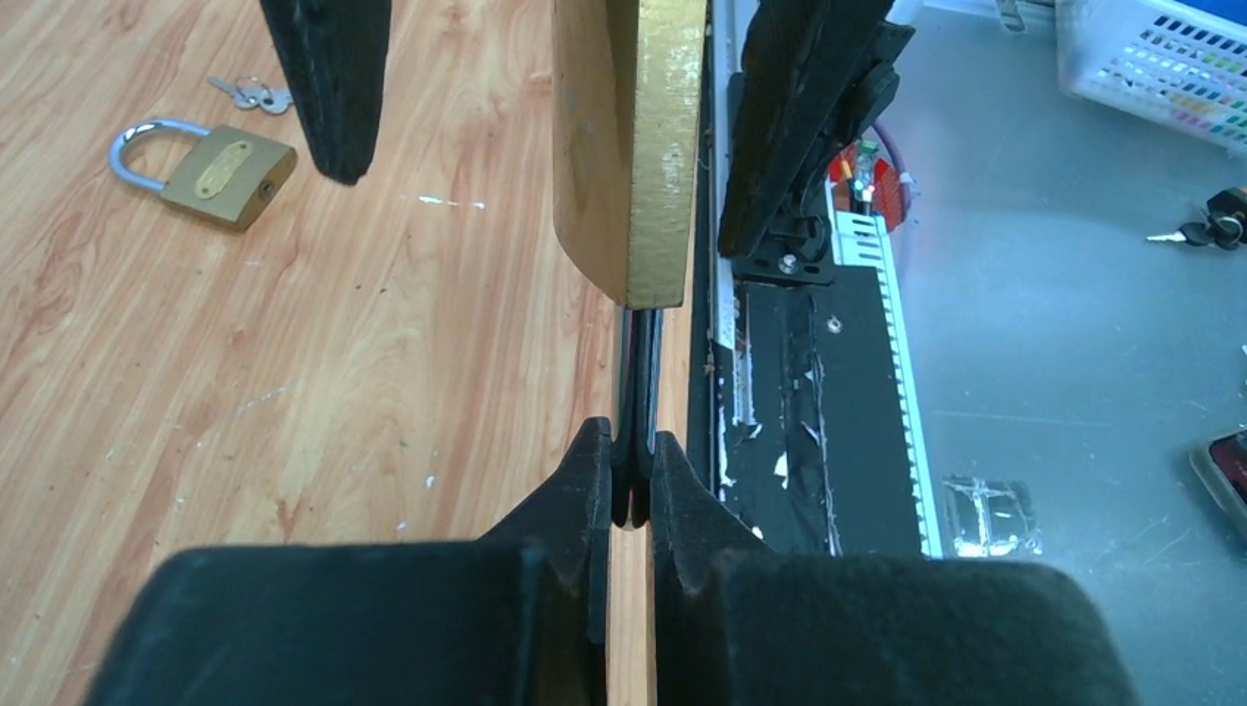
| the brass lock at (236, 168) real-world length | 0.109 meters |
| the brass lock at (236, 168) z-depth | 0.387 meters |
